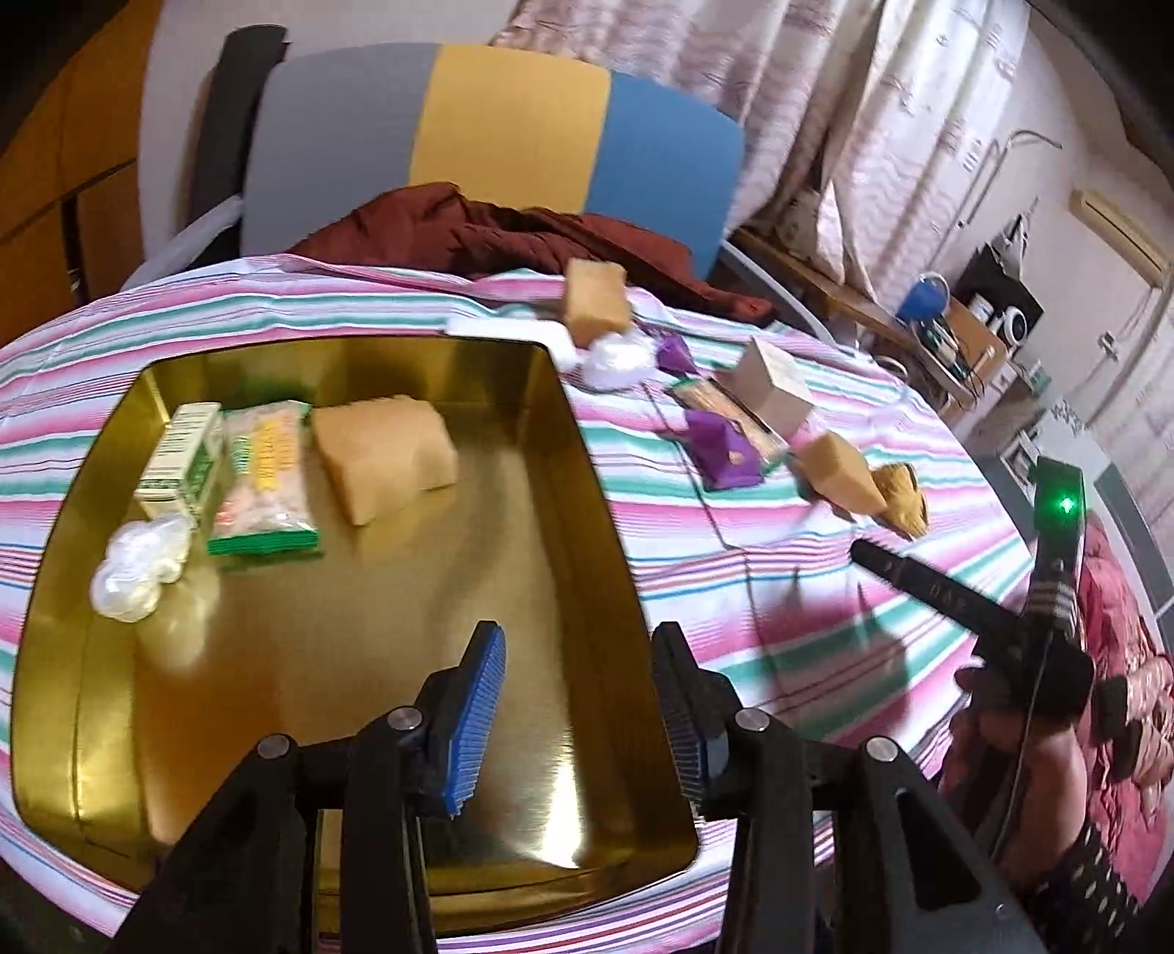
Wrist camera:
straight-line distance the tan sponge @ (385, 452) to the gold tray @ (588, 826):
19.1 cm
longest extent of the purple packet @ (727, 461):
5.8 cm
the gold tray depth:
15.1 cm
